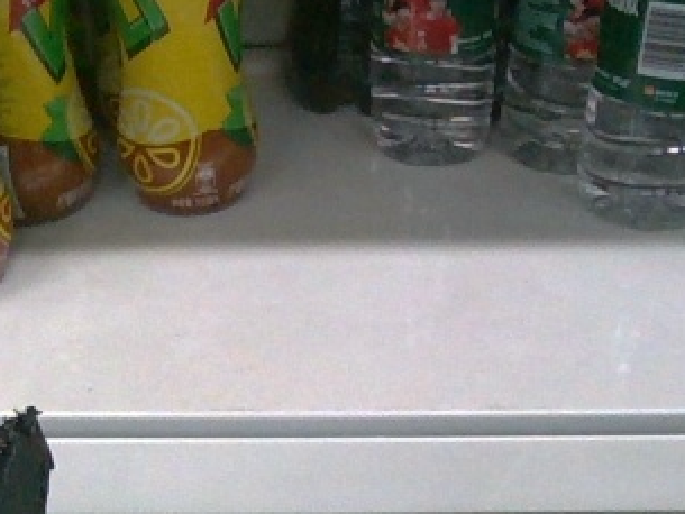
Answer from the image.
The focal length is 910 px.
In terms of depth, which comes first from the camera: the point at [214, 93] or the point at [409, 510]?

The point at [409, 510], it seems.

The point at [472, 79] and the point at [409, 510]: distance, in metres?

I get 0.229 metres.

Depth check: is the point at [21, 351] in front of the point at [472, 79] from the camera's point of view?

yes

